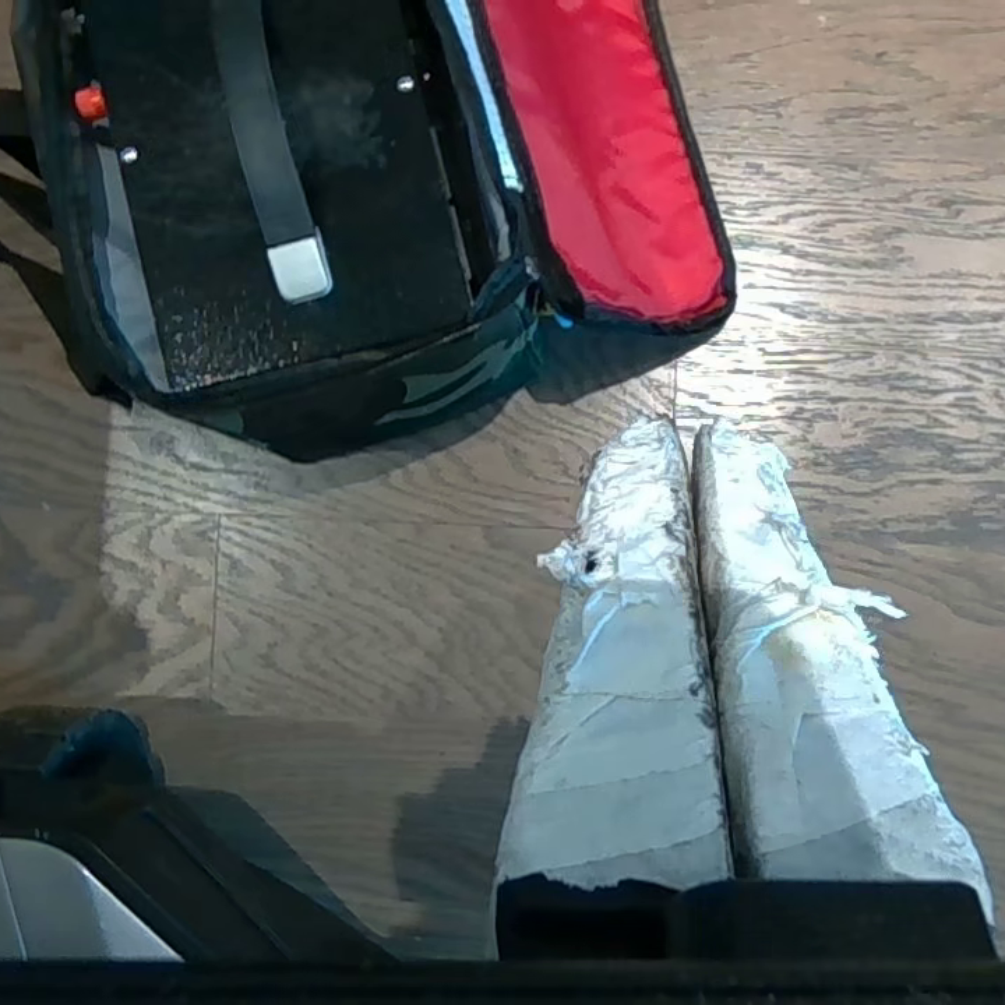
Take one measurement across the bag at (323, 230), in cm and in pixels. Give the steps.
Real size: about 37.6 cm
Edges: (52, 230), (723, 230)
Size in pixels = 723 - 52 = 671 px
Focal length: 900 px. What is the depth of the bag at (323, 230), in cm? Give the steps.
Depth = focal length * real size / size in pixels = 900 * 37.6 / 671 = 50.4 cm
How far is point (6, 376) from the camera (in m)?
0.58
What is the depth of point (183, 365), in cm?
43.5
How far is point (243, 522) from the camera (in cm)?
57.8
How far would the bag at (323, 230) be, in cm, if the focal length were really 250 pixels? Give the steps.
Depth = focal length * real size / size in pixels = 250 * 37.6 / 671 = 14.0 cm
